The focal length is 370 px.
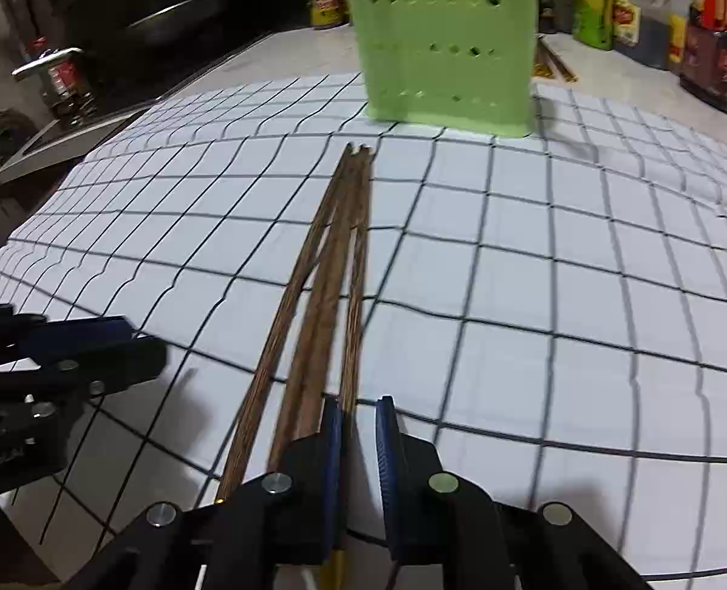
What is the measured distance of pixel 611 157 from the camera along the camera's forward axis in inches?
8.76

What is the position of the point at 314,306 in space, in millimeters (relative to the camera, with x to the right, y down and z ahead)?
(-22, 5, 168)

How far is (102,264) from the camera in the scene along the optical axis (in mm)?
221

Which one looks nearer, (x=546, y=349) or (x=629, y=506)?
(x=629, y=506)

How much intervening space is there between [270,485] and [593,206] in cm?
22.4

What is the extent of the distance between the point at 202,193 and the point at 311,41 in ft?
1.698

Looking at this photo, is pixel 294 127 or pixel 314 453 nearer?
pixel 314 453

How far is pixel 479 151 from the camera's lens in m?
0.239

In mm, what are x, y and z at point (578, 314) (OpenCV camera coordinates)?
(97, 7, 149)

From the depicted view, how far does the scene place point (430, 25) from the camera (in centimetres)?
21.0

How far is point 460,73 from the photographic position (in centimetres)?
23.2

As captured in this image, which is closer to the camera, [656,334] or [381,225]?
[656,334]

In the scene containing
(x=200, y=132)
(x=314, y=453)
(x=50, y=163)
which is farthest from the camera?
(x=50, y=163)

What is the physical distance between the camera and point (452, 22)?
202mm

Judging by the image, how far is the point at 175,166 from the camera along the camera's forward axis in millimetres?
294

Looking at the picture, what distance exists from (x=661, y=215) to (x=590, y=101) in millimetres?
199

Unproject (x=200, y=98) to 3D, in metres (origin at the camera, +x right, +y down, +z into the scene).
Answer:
(-0.226, -0.282, 0.441)

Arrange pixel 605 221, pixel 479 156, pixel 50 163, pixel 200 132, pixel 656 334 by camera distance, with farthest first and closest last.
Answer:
pixel 50 163 → pixel 200 132 → pixel 479 156 → pixel 605 221 → pixel 656 334

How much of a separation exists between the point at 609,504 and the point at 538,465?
34mm

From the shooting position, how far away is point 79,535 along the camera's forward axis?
4.22 inches

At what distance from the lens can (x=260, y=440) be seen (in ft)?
0.438

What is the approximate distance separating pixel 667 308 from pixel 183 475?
23.7 cm

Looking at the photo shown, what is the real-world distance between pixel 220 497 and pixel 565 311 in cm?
16.3
